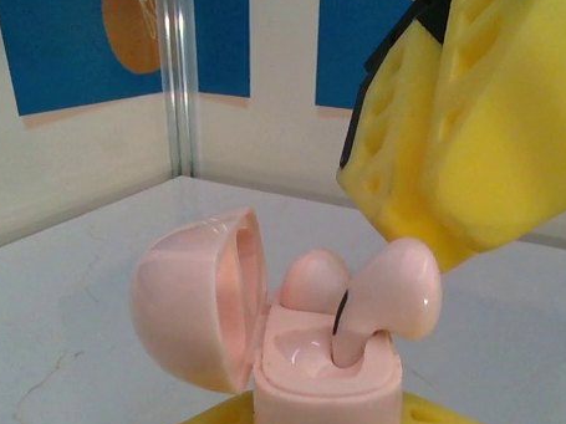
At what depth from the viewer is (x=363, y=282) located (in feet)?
0.225

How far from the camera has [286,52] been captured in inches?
28.71

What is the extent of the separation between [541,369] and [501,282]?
0.460 feet

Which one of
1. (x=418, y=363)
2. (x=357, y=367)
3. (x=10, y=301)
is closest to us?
(x=357, y=367)

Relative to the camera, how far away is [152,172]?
803mm

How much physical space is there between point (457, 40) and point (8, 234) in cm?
62.8

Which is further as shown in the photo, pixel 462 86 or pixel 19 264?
pixel 19 264

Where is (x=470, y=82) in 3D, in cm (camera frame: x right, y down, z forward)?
(2.8, -1.9, 7.3)

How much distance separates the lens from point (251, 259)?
89 mm

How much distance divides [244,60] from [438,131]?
728 mm

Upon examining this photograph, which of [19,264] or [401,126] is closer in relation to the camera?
[401,126]

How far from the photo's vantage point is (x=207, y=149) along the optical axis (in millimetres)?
843

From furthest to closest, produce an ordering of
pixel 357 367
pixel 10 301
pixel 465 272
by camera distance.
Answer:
pixel 465 272
pixel 10 301
pixel 357 367

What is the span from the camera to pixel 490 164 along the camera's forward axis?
0.224ft

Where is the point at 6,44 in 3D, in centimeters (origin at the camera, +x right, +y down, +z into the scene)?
(-30.4, -18.5, 57.4)

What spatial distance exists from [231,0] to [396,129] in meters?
0.720

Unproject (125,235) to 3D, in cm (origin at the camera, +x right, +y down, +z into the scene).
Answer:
(-18.5, 2.9, 59.2)

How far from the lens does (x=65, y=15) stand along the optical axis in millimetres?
632

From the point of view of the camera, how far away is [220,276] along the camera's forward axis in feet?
0.219

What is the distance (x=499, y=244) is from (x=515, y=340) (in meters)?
0.379

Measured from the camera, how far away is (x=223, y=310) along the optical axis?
2.71 inches

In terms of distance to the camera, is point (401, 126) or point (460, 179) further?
point (401, 126)

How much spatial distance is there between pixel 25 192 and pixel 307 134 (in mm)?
384
